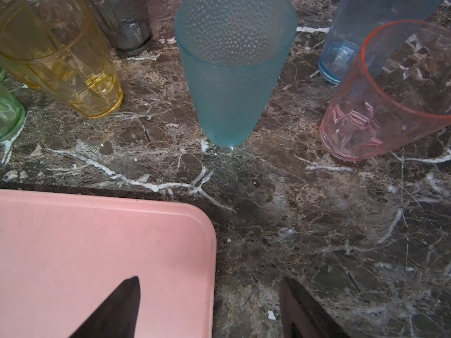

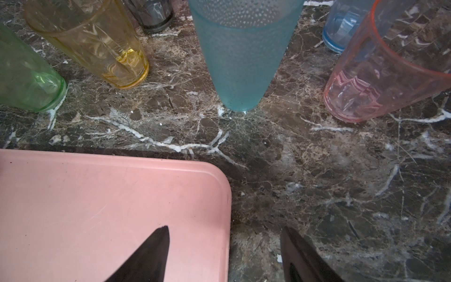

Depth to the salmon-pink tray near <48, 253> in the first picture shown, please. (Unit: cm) Estimated at 18.0cm.
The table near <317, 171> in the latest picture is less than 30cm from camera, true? yes
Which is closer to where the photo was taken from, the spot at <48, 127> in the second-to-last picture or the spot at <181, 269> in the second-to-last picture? Pretty sure it's the spot at <181, 269> in the second-to-last picture.
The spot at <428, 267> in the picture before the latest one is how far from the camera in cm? 19.6cm.
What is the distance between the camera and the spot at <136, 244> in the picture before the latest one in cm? 18.7cm, roughly.
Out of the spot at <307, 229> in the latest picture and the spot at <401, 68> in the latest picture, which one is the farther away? The spot at <307, 229> in the latest picture, it's more distant.
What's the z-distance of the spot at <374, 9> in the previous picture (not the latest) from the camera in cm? Estimated at 18.8cm.
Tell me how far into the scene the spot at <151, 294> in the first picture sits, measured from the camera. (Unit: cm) Somewhere near 17.3cm.
